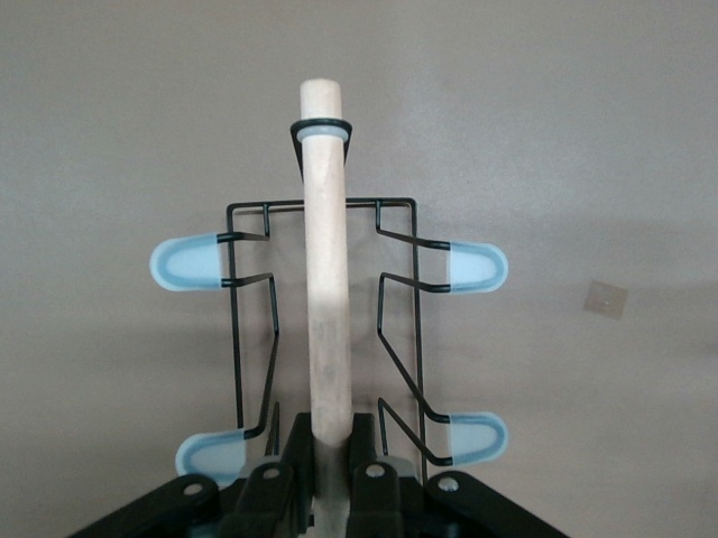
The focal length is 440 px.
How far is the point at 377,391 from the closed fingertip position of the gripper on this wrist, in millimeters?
161

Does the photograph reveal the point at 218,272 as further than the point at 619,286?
No

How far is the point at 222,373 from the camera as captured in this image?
1.060 feet

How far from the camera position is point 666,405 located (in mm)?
324

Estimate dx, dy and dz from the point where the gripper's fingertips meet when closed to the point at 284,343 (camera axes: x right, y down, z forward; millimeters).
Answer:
(-47, -11, 157)

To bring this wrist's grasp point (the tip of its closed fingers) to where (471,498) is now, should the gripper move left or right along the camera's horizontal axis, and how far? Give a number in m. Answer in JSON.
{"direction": "right", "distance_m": 0.037}

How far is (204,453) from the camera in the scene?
158 millimetres

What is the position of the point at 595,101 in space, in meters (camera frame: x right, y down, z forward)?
(0.171, -0.127, 0.317)

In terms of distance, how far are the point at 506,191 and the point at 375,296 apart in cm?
12.4

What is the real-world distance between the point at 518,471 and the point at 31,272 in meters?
0.393

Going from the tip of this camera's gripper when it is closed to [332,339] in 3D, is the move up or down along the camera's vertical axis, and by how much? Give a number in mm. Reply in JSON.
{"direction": "up", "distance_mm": 42}

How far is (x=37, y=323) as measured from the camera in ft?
1.055

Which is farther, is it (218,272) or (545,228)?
(545,228)

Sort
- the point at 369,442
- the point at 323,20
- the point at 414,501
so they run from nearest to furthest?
1. the point at 414,501
2. the point at 369,442
3. the point at 323,20

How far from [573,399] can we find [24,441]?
1.357 ft

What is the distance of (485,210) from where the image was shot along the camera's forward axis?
319 mm

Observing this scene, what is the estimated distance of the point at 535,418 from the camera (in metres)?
0.324

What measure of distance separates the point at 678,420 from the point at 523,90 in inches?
10.75

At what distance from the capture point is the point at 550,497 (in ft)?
1.068

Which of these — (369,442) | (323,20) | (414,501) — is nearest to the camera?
(414,501)

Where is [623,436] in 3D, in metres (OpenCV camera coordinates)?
(0.196, 0.123, 0.324)

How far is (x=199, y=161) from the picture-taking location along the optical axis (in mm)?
318

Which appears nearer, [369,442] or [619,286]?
[369,442]

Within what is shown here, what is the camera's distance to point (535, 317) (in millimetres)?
322

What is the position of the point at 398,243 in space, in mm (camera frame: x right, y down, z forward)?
(27, -22, 320)

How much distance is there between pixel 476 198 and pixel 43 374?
1.142 feet

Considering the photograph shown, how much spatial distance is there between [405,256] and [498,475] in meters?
0.180
